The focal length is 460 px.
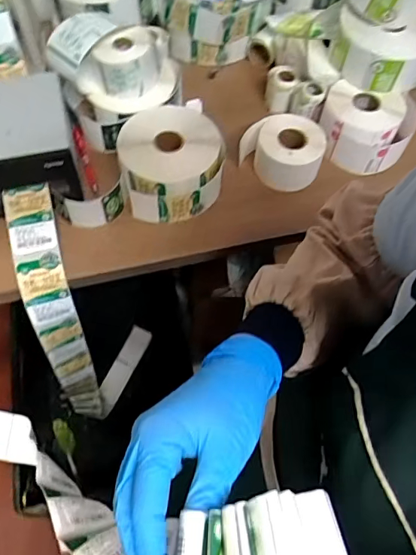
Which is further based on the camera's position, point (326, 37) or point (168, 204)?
point (326, 37)

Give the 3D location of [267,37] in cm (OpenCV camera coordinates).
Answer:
(10.3, -41.6, 79.1)

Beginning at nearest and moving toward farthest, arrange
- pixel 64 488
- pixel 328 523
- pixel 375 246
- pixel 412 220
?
pixel 328 523
pixel 412 220
pixel 375 246
pixel 64 488

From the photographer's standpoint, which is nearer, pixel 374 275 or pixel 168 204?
pixel 374 275

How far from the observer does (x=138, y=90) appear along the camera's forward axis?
72.2cm

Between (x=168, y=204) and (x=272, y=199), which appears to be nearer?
(x=168, y=204)

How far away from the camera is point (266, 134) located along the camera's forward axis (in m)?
0.69

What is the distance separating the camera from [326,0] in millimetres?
769

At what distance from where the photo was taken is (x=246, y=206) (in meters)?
0.72

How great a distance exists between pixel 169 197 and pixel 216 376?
1.285ft

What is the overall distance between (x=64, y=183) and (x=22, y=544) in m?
1.14

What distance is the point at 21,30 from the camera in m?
0.76

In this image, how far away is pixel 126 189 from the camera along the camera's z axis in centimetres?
69.8

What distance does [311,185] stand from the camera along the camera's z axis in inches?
28.80

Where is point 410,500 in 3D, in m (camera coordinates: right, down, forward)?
(0.118, 0.130, 0.273)

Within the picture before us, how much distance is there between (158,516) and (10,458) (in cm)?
50.1

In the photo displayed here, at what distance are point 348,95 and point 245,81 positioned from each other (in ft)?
0.72

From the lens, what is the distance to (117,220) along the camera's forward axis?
68.8 centimetres

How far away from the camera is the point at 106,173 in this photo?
78.6 centimetres

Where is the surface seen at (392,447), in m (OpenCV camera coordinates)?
(0.112, 0.103, 0.282)

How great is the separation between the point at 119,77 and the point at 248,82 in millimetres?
282

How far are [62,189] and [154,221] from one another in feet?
0.47

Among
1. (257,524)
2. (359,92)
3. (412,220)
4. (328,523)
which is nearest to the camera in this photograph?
(257,524)
